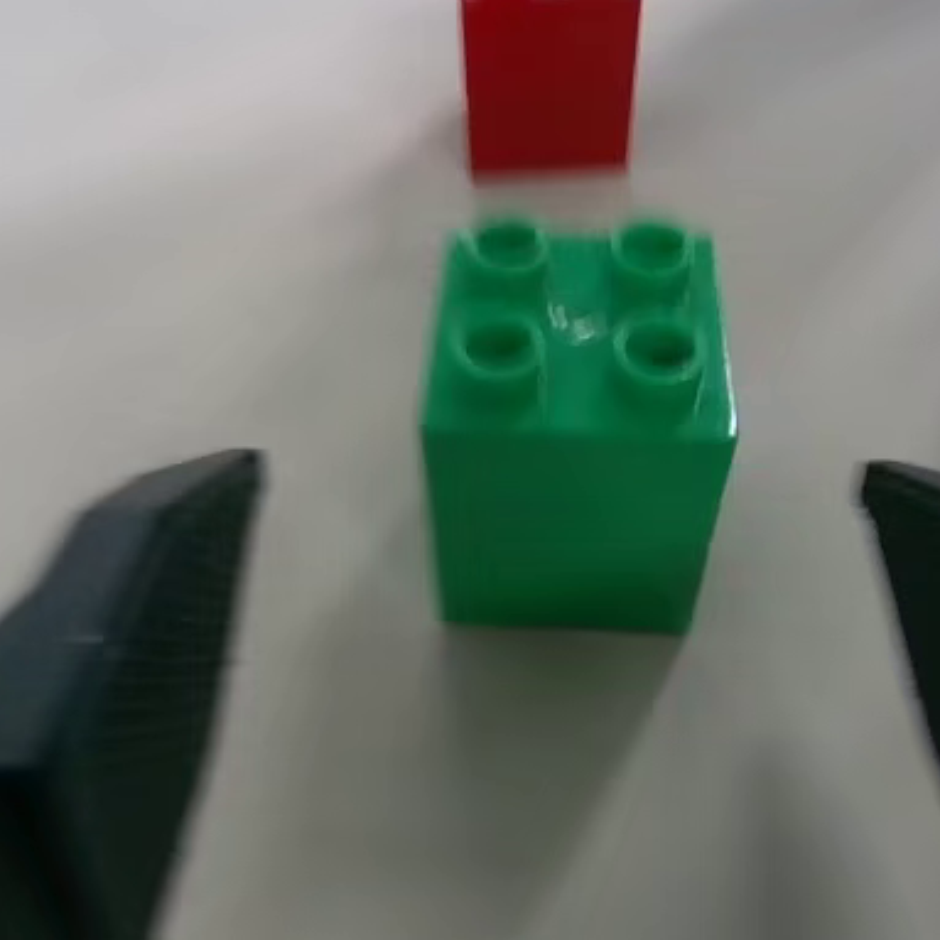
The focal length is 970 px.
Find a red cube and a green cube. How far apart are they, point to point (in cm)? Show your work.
Red cube: at (553, 38), depth ≈ 17.0 cm
Green cube: at (580, 438), depth ≈ 9.5 cm
Offset across the image ≈ 7.0 cm
Depth offset = 17.0 − 9.5 = 7.5 cm
Straight-line distance = √(offset across the image² + depth offset²) = √(7.0² + 7.5²) = 10.3 cm
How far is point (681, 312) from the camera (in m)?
0.10
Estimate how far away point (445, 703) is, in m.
0.11
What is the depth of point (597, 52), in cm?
17.3
